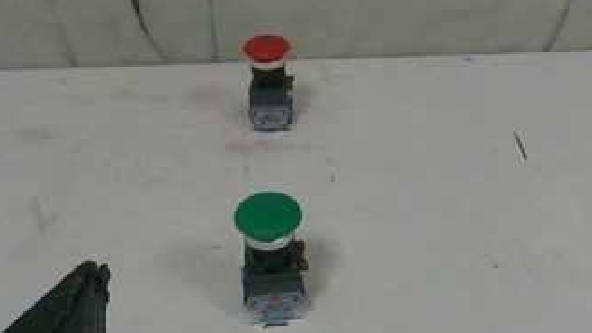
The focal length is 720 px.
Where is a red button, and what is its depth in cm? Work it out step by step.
Position in the image: (265, 49)
Endpoints: (243, 48), (288, 48)
Apparent span = 288 - 243 = 45 px
Real span ≈ 3.7 cm
Distance from the camera = focal length · real span / apparent span = 720 · 3.7 / 45 = 59.2 cm
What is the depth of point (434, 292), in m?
0.449
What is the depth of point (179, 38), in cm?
69.6
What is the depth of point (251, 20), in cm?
68.1
